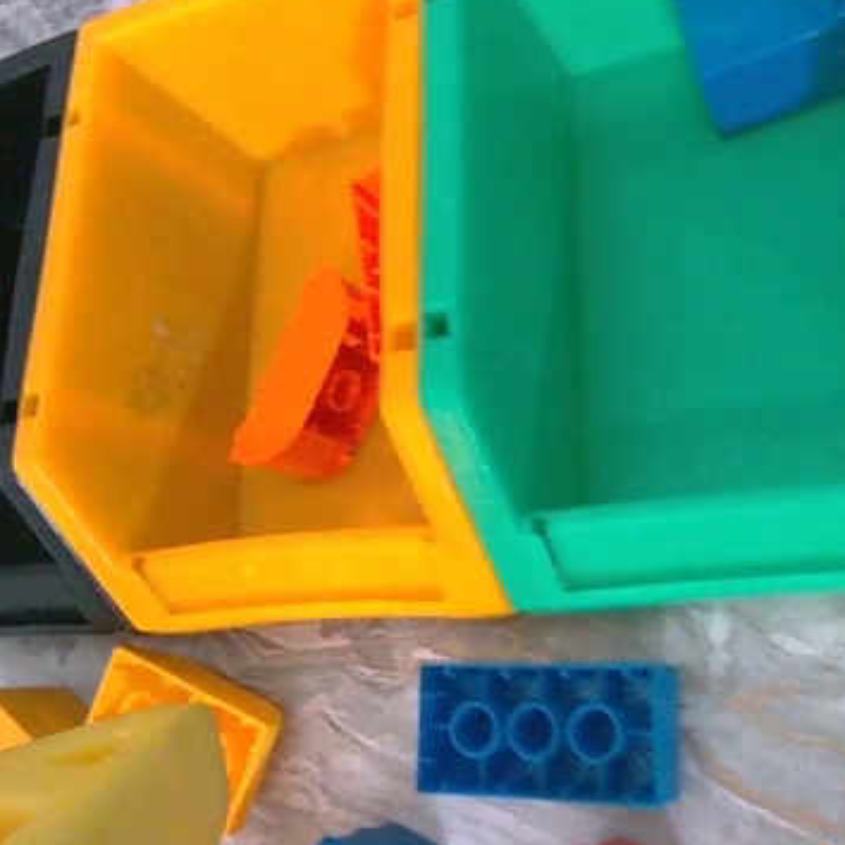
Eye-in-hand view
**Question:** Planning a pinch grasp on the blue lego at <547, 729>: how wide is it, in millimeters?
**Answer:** I'd say 32 millimeters.

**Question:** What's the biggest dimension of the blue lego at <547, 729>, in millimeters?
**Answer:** Approximately 66 millimeters.

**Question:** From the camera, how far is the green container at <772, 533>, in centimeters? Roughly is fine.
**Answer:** It's roughly 20 centimeters from the lens.

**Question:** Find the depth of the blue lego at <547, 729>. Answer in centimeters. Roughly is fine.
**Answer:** I'd say 23 centimeters.

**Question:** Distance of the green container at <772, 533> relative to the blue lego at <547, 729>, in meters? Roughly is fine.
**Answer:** I get 0.08 meters.

